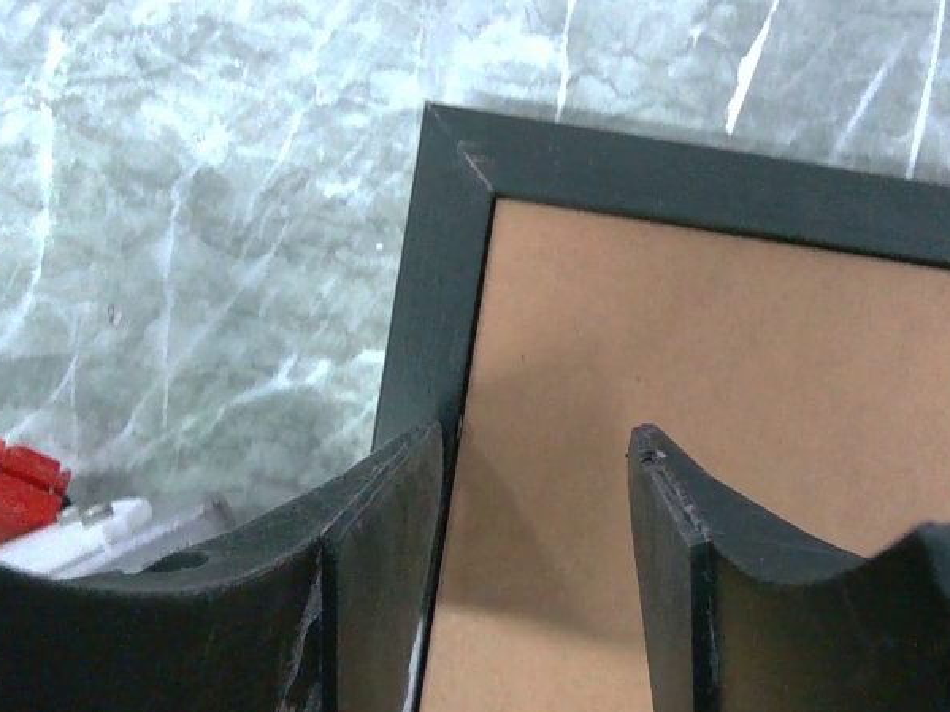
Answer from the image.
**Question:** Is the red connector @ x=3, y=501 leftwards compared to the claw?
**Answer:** yes

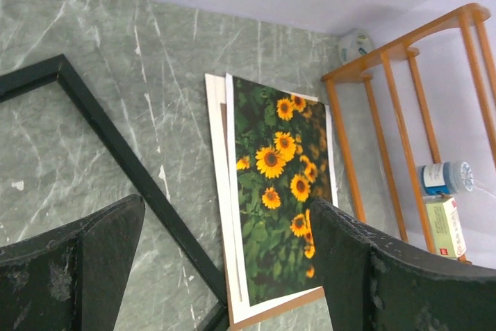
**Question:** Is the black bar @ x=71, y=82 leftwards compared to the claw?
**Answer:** yes

